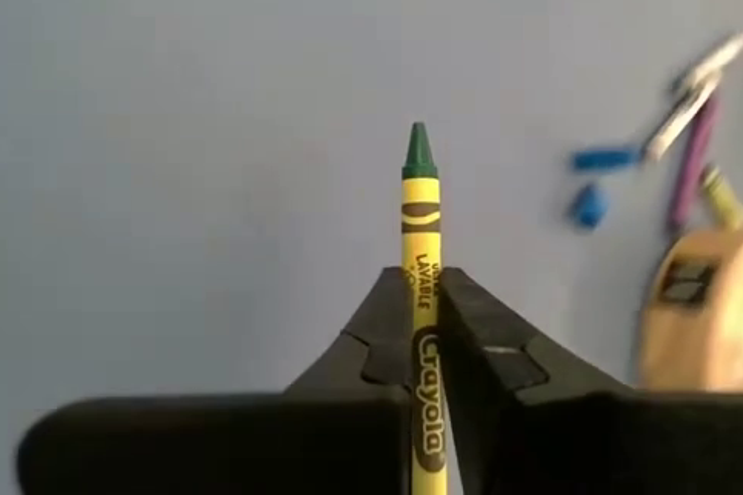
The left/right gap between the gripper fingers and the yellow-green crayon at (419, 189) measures 0.001 metres to the left.
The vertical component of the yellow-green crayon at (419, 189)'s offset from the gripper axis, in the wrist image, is 0.023 metres up.
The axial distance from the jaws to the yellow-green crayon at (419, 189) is 0.008 metres.
